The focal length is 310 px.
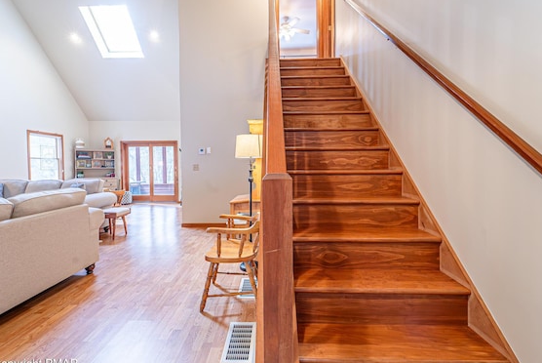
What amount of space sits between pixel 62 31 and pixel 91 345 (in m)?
7.71

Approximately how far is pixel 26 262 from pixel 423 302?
109 inches

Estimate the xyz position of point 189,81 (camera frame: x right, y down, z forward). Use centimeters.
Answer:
(-138, -170, 526)

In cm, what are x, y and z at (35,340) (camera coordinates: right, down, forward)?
(-156, 105, 209)

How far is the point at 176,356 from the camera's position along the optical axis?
1.93 meters

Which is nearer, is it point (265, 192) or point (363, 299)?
point (265, 192)

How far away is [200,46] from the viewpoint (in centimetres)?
522

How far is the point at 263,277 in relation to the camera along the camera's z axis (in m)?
0.82

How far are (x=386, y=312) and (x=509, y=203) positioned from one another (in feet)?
2.33

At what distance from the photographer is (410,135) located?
2.12m

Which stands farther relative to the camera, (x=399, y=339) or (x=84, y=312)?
(x=84, y=312)

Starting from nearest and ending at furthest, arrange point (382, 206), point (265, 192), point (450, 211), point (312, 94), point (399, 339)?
point (265, 192)
point (399, 339)
point (450, 211)
point (382, 206)
point (312, 94)

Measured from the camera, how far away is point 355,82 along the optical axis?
341 centimetres

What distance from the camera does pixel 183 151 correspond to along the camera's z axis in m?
5.34

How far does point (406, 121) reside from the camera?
2194 mm

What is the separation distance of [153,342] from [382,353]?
148 centimetres

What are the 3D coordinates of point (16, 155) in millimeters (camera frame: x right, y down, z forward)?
(-5559, -568, 6738)

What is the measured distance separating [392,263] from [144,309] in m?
1.93

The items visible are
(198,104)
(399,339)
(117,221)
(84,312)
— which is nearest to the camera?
(399,339)

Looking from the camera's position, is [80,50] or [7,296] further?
[80,50]

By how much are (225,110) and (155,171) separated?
5513 millimetres

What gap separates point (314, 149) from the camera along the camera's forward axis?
2441 millimetres

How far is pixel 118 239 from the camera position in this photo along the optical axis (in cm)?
492
